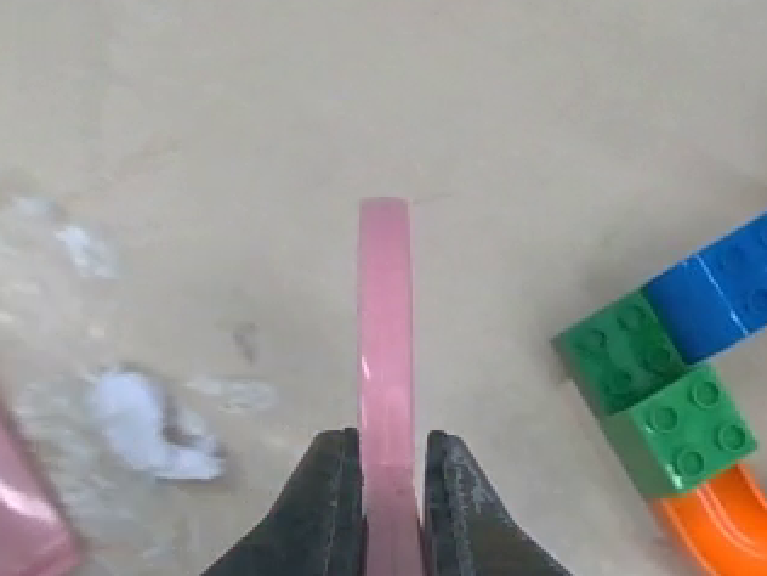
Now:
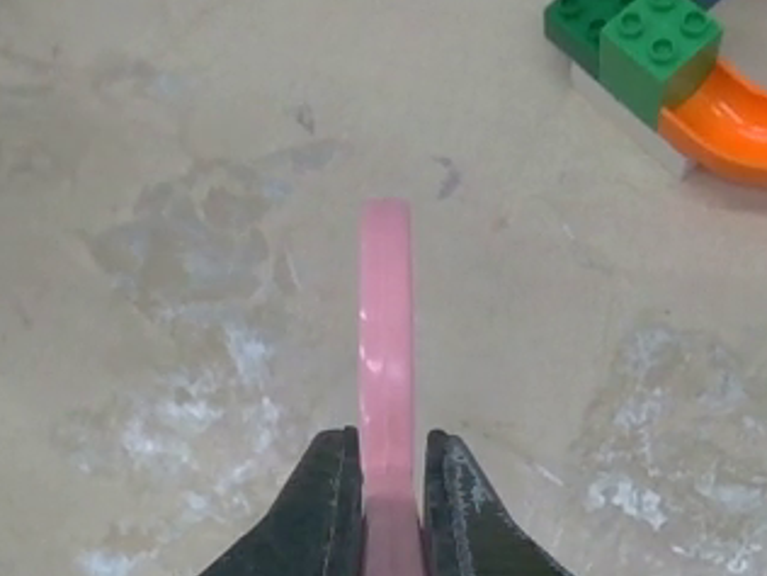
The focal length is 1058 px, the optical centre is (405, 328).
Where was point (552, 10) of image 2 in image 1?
[569, 337]
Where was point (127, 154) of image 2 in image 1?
[14, 323]
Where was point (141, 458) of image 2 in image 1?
out of view
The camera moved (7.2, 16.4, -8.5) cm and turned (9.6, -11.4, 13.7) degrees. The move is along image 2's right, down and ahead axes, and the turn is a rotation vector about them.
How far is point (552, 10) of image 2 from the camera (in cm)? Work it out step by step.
Same point in image 1: (569, 337)
Lens distortion: small
With the camera's turn undone = (569, 337) rotated by (-9.6, 11.4, -13.7) degrees = (816, 452)
Parallax in y = 452 - 10 = 442 px
Pixels from centre = 452 - 328 = 124 px
Depth = (focal length * move down - pixels from centre * move ahead) / parallax = (1058 * 16.4 - 124 * (-8.5)) / 442 = (17351.2 - (-1054)) / 442 = 18405.2 / 442 = 41.6 cm
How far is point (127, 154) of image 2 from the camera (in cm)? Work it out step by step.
Same point in image 1: (14, 323)
Lens distortion: small
With the camera's turn undone = (14, 323) rotated by (-9.6, 11.4, -13.7) degrees = (263, 562)
Parallax in y = 562 - 154 = 408 px
Pixels from centre = 562 - 328 = 234 px
Depth = (focal length * move down - pixels from centre * move ahead) / parallax = (1058 * 16.4 - 234 * (-8.5)) / 408 = (17351.2 - (-1989)) / 408 = 19340.2 / 408 = 47.4 cm
